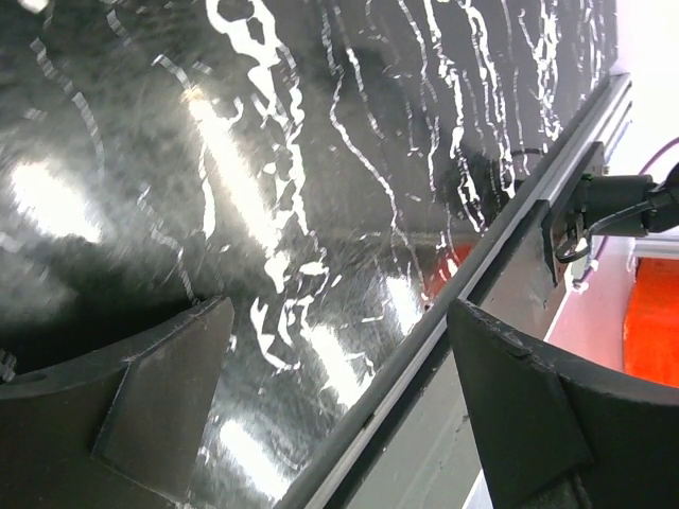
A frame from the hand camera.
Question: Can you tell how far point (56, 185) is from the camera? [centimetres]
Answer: Approximately 11.3 cm

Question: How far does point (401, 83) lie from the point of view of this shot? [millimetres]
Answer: Approximately 218 mm

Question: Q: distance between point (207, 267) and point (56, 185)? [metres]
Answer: Approximately 0.052 m

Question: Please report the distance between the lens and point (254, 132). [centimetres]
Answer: Approximately 15.7 cm

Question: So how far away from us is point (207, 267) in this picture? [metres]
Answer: Approximately 0.148 m

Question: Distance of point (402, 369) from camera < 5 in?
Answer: No

